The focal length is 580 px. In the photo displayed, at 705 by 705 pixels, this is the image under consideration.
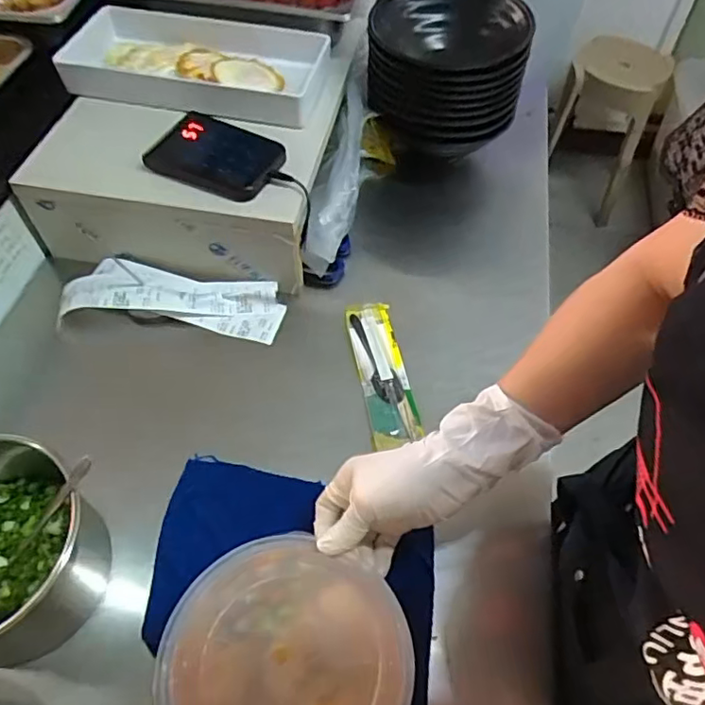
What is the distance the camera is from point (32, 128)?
720 millimetres

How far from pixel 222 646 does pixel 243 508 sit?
0.152 meters

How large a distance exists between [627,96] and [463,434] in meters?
1.740

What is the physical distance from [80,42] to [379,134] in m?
0.367

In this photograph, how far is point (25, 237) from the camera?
66.1 centimetres

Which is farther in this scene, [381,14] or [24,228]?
[381,14]

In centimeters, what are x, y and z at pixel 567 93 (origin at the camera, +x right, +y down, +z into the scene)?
(64.0, -77.0, 170.6)

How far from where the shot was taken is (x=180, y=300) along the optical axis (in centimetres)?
63.2

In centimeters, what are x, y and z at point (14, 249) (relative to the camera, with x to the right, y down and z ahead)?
(-37.5, -11.4, 64.9)

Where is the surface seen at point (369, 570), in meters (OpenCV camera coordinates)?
(0.013, 0.160, 0.420)

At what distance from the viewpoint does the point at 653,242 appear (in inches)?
15.39

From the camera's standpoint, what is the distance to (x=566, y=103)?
170.9cm

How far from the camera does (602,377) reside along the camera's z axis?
1.334 ft

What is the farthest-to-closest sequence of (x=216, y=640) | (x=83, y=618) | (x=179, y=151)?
(x=179, y=151), (x=83, y=618), (x=216, y=640)

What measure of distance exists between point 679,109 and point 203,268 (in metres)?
1.881

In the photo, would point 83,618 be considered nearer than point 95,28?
Yes

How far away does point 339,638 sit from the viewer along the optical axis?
39.4cm

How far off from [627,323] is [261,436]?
0.353m

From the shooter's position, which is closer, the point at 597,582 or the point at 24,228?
the point at 597,582

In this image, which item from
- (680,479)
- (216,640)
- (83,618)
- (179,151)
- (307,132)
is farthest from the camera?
(307,132)

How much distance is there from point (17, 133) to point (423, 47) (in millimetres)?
523

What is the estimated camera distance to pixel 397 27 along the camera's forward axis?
740mm

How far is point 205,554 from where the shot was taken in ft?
1.661
